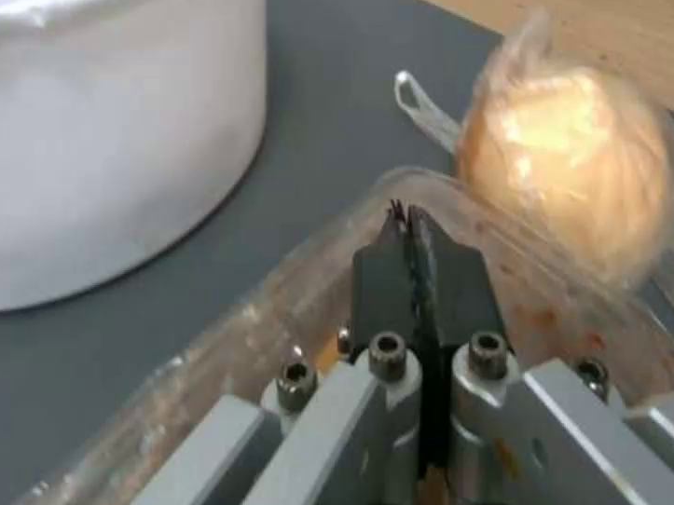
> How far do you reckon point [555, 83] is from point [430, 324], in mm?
Around 95 millimeters
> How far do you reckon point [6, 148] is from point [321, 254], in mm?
Around 109 millimeters
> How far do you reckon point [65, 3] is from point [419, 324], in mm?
Around 116 millimeters
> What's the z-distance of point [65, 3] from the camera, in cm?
Around 12.9 centimeters
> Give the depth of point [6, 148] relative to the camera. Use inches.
Around 5.7 inches
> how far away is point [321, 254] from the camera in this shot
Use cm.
Around 19.2 centimeters
